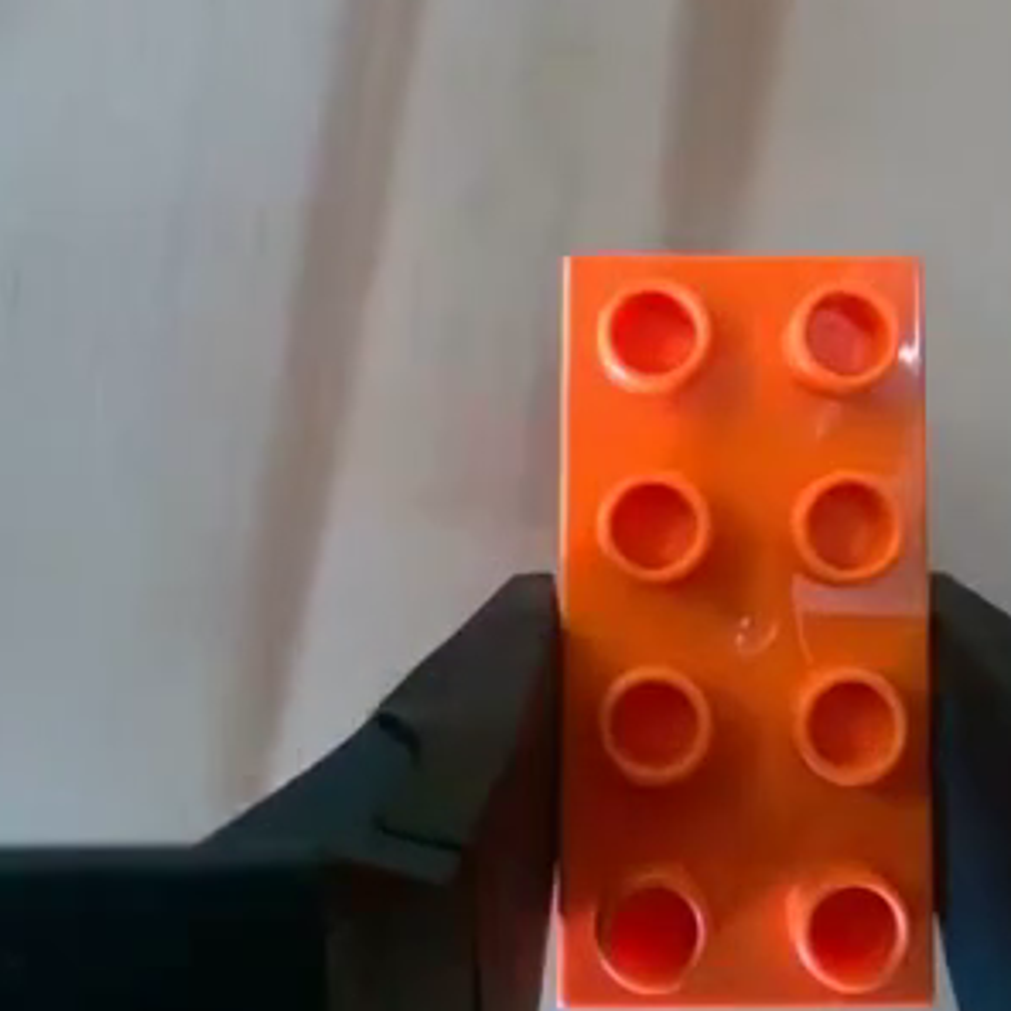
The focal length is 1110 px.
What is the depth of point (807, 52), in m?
0.137
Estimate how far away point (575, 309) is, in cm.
9.6
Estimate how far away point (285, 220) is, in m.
0.131
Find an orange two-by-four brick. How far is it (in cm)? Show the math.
Position in the image: (742, 558)
Edge pixels: (565, 631), (923, 631)
Span in pixels = 923 − 565 = 358 px
Actual span ≈ 3.0 cm
Depth = focal length × actual span ÷ span in pixels = 1110 × 3.0 ÷ 358 = 9.3 cm
